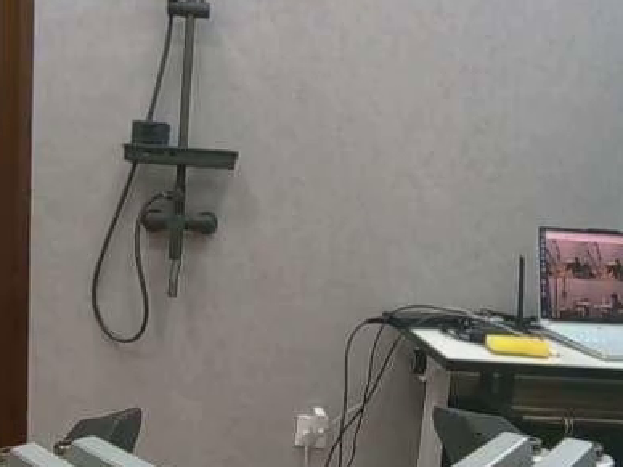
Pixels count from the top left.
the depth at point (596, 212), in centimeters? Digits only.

177.8

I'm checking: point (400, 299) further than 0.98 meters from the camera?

yes

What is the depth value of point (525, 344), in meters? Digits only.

1.298

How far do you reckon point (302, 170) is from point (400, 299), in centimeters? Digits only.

43.3

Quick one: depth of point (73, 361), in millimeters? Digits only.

1625

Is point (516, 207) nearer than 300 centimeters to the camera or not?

yes

